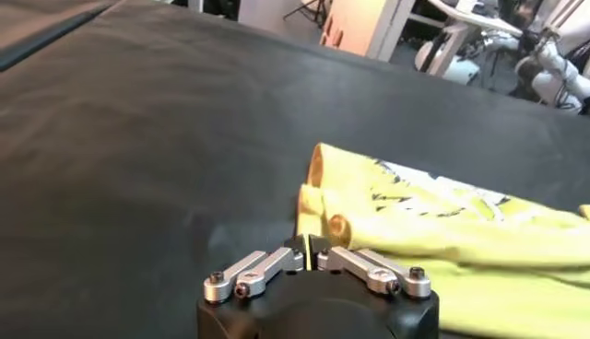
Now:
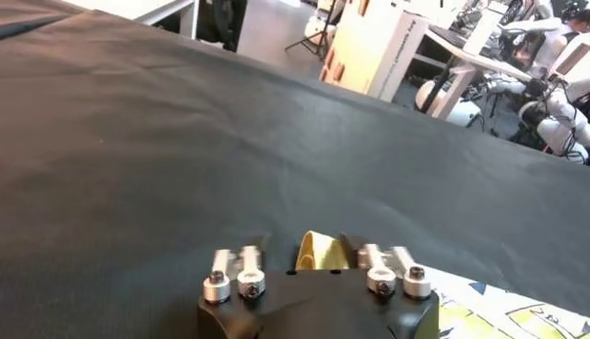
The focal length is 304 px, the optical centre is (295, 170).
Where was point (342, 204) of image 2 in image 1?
[341, 133]
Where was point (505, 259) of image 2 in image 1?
[461, 169]
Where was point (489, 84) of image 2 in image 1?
[486, 41]
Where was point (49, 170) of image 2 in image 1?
[145, 114]
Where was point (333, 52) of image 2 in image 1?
[331, 18]
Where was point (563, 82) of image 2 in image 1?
[555, 35]
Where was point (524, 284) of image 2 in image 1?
[472, 183]
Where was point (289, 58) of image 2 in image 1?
[288, 27]
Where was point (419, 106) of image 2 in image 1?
[419, 67]
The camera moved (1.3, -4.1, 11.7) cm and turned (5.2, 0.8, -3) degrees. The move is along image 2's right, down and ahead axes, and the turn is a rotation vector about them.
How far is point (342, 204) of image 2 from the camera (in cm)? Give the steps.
Match in image 1: (341, 133)
Lens distortion: small
Without the rotation = (341, 133) rotated by (-5.2, -0.8, 3) degrees = (338, 163)
Disparity in y = 163 - 204 = -41 px
Pixels from centre = 163 - 170 = -7 px
Depth = (focal length × move down - pixels from centre × move ahead) / disparity = (304 × (-4.1) - (-7) × 11.7) / (-41) = (-1246.4 - (-81.9)) / (-41) = -1164.5 / (-41) = 28.4 cm
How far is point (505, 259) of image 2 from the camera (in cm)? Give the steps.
Match in image 1: (461, 169)
Lens distortion: small
Without the rotation = (461, 169) rotated by (-5.2, -0.8, 3) degrees = (455, 205)
Disparity in y = 205 - 259 = -54 px
Pixels from centre = 205 - 170 = 35 px
Depth = (focal length × move down - pixels from centre × move ahead) / disparity = (304 × (-4.1) - 35 × 11.7) / (-54) = (-1246.4 - 409.5) / (-54) = -1655.9 / (-54) = 30.7 cm
